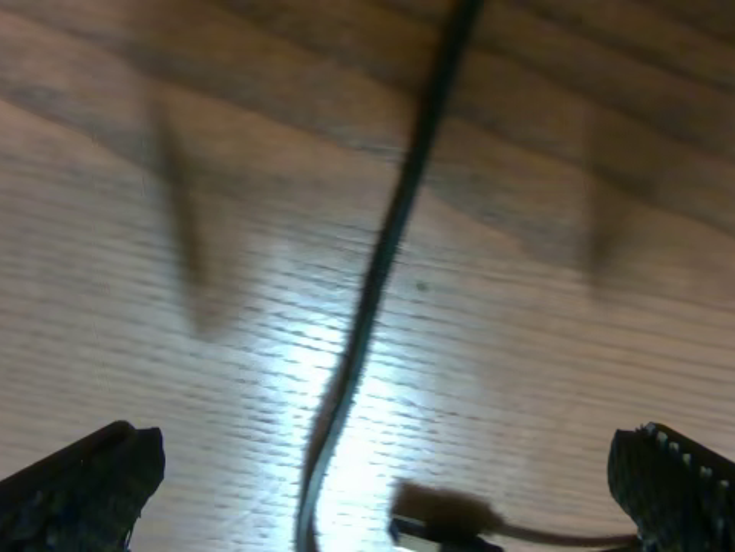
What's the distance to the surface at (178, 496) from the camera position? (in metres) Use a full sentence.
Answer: The surface at (178, 496) lies at roughly 0.144 m from the camera.
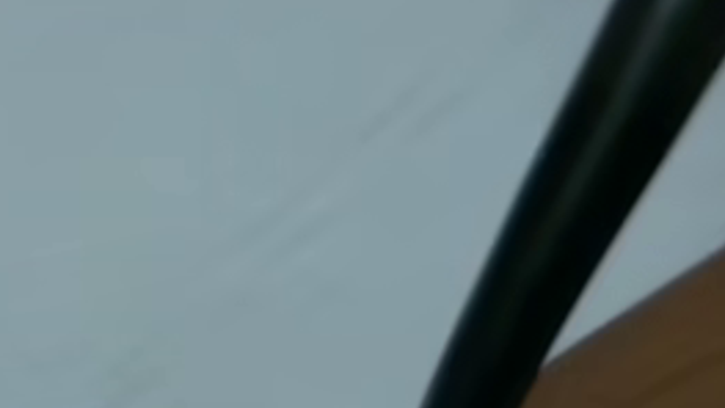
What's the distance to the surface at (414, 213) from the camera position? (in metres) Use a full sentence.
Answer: The surface at (414, 213) lies at roughly 0.361 m from the camera.
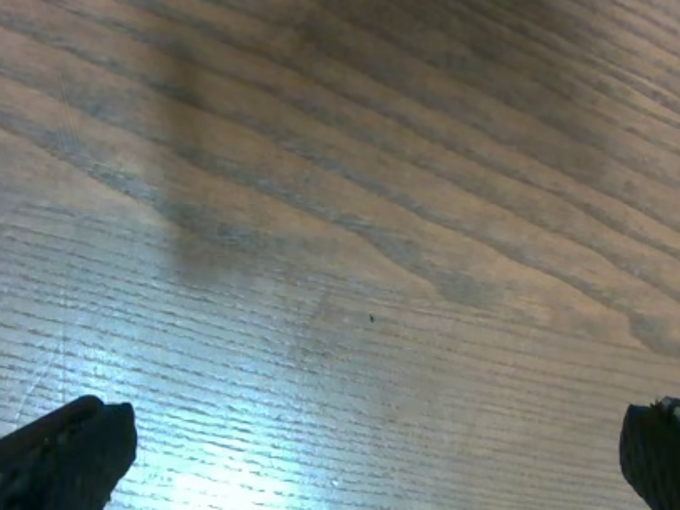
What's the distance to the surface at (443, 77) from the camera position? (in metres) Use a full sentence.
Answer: The surface at (443, 77) lies at roughly 0.176 m from the camera.
